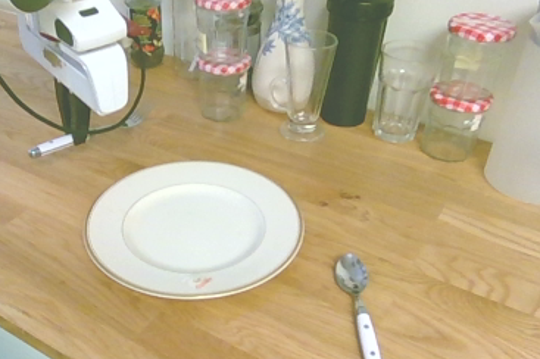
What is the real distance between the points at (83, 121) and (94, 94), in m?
0.12
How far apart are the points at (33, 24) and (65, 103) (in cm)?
12.2
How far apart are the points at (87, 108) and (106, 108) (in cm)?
9.8
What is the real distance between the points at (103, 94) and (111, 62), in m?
0.04
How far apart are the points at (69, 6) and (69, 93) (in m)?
0.12
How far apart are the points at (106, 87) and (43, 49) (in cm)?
12.9
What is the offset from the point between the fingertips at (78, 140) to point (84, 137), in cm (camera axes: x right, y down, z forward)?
1.0, -0.3, -0.9
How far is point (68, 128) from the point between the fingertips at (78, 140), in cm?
2.4
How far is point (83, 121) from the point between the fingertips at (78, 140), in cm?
4.2
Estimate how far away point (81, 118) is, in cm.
73.8
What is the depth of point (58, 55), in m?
0.67
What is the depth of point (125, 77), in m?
0.64
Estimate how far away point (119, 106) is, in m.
0.65
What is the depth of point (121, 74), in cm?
63.4
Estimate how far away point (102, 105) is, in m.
0.64
